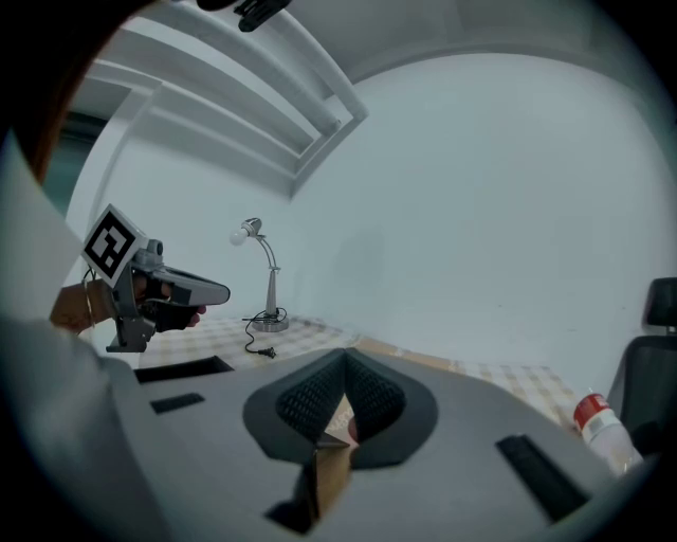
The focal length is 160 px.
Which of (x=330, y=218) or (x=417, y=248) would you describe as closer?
(x=417, y=248)

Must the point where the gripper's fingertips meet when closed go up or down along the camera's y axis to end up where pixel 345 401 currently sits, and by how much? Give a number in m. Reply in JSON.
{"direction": "down", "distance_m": 0.188}

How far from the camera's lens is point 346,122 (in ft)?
2.51

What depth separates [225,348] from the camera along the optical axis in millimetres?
365

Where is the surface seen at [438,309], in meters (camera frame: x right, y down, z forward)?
(0.299, 0.124, 0.451)

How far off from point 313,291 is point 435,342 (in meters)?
0.55

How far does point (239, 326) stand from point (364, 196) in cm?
75.1

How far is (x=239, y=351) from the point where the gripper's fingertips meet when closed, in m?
0.42

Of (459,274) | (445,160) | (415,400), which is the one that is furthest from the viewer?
(445,160)

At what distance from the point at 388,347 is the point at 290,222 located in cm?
84.0

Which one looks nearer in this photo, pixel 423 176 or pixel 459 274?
pixel 459 274

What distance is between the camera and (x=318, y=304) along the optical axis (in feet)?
2.38

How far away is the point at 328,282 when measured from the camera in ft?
2.32

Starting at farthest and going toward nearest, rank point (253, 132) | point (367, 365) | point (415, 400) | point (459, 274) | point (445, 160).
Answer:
1. point (253, 132)
2. point (445, 160)
3. point (459, 274)
4. point (367, 365)
5. point (415, 400)

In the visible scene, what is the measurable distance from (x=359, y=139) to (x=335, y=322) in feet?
3.02

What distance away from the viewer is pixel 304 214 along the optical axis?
0.85 m

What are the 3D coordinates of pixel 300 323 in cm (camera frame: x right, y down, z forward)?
(-18.9, 23.7, 67.6)

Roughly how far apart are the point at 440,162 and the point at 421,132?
19.4 centimetres

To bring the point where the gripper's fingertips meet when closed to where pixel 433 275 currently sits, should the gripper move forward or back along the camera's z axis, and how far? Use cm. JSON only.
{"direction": "forward", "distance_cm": 36.5}

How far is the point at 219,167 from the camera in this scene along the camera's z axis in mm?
593

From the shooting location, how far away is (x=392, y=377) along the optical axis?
0.208 ft

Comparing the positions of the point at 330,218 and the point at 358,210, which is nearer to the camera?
the point at 358,210

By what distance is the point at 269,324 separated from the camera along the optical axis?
22.23 inches

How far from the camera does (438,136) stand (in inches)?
18.68

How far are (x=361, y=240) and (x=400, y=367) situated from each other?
1.931 feet

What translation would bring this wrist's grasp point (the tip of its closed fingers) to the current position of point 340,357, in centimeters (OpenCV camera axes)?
(0.5, 0.2, -1.3)

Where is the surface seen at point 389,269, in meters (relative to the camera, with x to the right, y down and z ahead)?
(0.166, -0.003, 0.555)
